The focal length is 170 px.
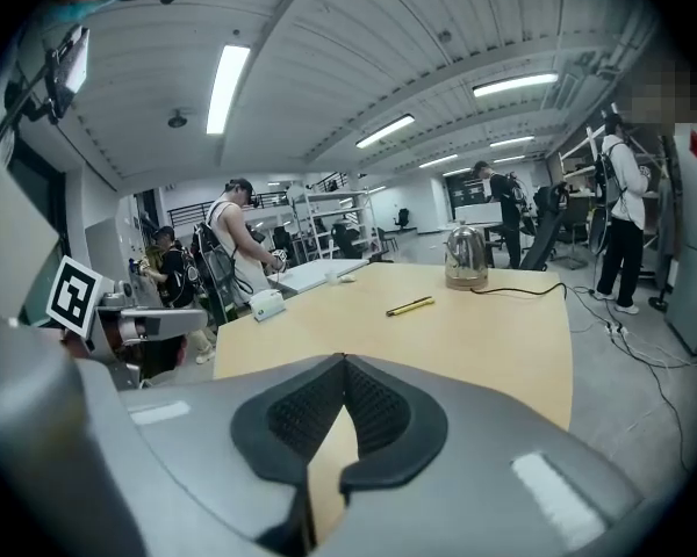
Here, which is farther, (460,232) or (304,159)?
(304,159)

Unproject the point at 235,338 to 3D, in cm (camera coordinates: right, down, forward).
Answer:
(-41.5, 22.6, 56.7)

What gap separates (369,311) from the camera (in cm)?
57.7

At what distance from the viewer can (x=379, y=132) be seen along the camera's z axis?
232.3 cm

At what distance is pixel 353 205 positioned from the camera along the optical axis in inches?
182.46

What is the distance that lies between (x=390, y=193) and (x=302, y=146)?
3340mm

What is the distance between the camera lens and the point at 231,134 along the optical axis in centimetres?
178.3

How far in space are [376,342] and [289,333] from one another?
290mm

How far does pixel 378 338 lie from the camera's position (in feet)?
1.430

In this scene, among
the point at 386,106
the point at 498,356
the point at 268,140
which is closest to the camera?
the point at 498,356

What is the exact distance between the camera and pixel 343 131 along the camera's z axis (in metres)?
2.539

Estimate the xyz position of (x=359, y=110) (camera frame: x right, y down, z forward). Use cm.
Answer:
(18.5, -265.3, 208.1)

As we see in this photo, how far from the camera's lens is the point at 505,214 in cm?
159.1

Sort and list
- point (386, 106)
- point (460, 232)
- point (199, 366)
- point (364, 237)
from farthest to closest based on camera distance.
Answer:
point (364, 237) > point (386, 106) > point (199, 366) > point (460, 232)

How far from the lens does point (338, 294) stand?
2.613 ft

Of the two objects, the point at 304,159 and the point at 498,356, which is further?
the point at 304,159

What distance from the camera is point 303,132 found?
95.13 inches

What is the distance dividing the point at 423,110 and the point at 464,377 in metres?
3.809

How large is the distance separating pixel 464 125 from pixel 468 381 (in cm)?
451.4

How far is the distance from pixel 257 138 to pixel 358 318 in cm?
327.5

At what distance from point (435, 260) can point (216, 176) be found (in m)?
4.670

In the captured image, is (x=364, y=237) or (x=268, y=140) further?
(x=364, y=237)

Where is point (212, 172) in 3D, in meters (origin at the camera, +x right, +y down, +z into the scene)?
(-2.560, -1.946, 2.420)
